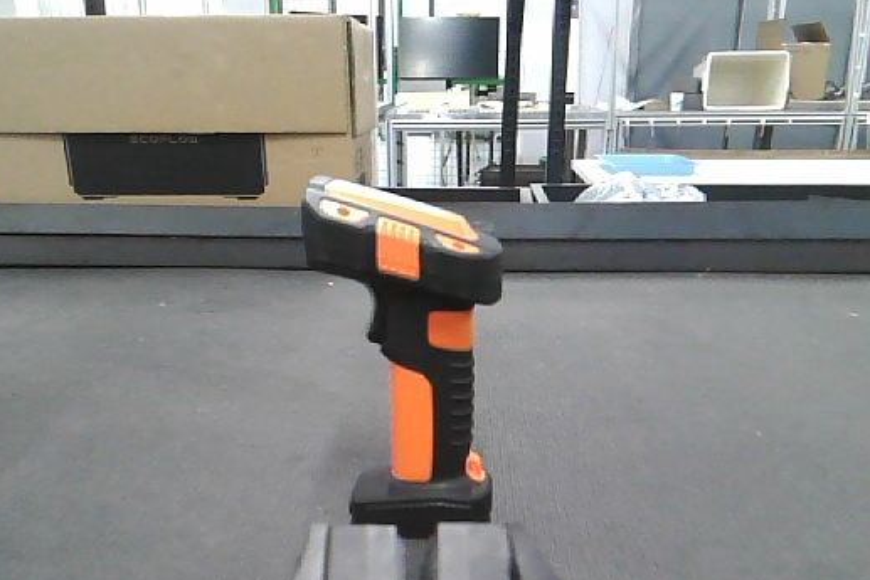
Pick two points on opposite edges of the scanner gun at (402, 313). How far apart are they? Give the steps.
Physical size ≈ 16.7 cm
Endpoints: (402, 197), (402, 520)
Size in pixels = 520 - 197 = 323 px
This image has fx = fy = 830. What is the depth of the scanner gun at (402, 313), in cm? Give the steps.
Depth = focal length * physical size / size in pixels = 830 * 16.7 / 323 = 42.9 cm
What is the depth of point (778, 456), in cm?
53.3
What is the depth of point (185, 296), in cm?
91.6
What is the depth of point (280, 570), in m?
0.418
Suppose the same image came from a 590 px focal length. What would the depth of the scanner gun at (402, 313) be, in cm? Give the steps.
Depth = focal length * physical size / size in pixels = 590 * 16.7 / 323 = 30.5 cm
